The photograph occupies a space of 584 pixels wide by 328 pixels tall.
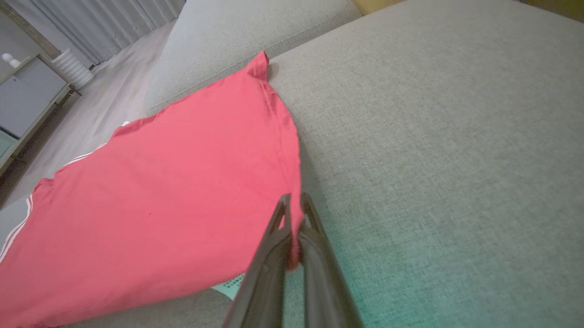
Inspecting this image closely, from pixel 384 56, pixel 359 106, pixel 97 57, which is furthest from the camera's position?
pixel 97 57

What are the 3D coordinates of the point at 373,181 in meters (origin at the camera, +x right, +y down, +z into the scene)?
(0.057, -0.001, 0.158)

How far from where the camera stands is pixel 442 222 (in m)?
0.131

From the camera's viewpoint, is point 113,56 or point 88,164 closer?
point 88,164

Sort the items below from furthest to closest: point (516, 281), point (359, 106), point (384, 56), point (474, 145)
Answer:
point (384, 56) > point (359, 106) > point (474, 145) > point (516, 281)

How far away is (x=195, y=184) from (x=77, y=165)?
0.902 feet

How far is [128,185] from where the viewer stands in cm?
24.1

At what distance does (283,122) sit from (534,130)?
0.179 metres

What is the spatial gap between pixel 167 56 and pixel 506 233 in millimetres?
756

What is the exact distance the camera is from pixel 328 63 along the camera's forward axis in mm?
264

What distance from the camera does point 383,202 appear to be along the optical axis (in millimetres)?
148

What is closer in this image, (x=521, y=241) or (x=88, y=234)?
(x=521, y=241)

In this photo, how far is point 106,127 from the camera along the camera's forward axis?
149.7 centimetres

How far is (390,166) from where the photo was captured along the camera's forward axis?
16.0cm

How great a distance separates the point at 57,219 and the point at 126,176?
10.0 centimetres

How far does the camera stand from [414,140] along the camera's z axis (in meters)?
0.165

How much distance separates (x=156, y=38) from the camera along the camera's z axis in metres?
2.569

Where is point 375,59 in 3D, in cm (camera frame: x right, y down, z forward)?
(8.8, -13.1, 23.6)

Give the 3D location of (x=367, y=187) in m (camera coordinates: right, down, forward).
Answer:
(0.053, 0.003, 0.157)

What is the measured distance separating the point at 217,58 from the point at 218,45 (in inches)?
1.72

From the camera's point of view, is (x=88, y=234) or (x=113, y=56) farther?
(x=113, y=56)

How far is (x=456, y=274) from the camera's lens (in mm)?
117

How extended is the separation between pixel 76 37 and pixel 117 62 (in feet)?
2.874
